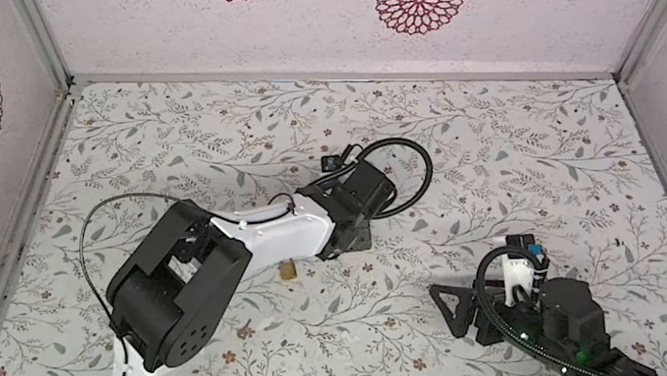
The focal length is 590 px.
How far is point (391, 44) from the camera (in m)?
1.23
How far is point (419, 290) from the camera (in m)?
0.94
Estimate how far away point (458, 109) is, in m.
1.19
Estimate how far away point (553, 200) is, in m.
1.05
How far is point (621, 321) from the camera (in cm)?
90.9
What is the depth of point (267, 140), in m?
1.13
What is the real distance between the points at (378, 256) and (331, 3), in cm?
49.0
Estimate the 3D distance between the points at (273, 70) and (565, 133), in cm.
60.3
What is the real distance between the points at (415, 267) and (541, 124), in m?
0.41
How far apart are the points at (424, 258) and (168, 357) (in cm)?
54.7
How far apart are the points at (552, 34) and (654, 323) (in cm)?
58.3
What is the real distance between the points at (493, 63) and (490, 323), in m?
0.66
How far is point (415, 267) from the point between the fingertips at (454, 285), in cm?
10.7
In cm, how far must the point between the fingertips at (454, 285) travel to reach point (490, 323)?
10.9
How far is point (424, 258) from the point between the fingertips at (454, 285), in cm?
11.3
